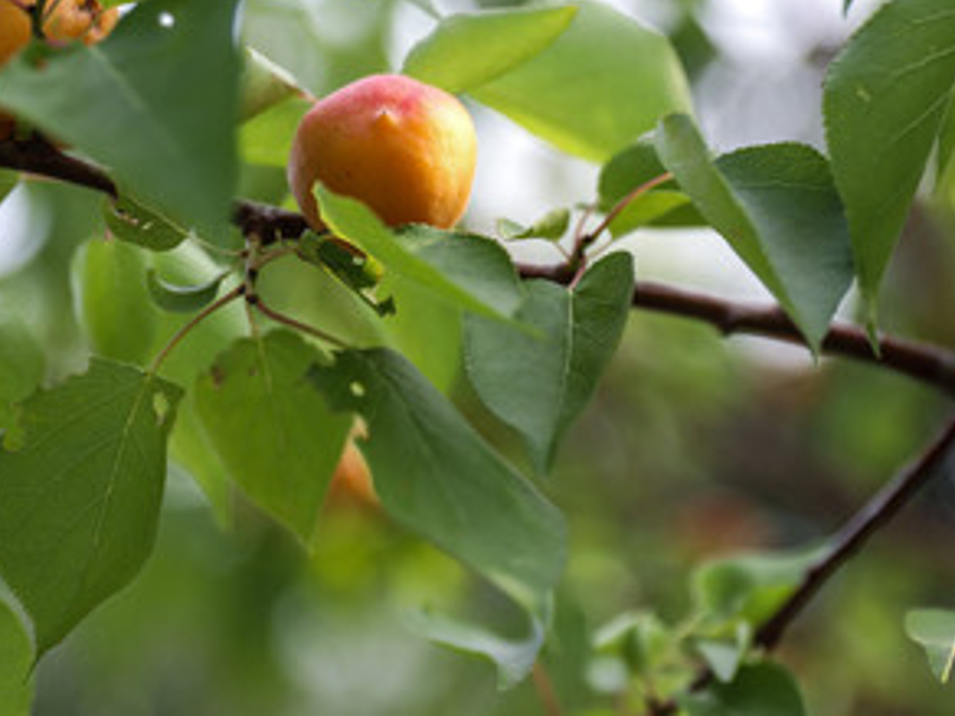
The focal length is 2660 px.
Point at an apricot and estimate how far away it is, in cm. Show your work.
Pixel: (387, 152)
Endpoints: (292, 145), (472, 158)
Size in pixels = √((472 - 292)² + (158 - 145)²) = 180 px
True size ≈ 3.8 cm
Depth = focal length · true size / size in pixels = 2660 · 3.8 / 180 = 56.2 cm
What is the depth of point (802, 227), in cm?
53.4
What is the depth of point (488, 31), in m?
0.580
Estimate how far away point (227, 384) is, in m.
0.604
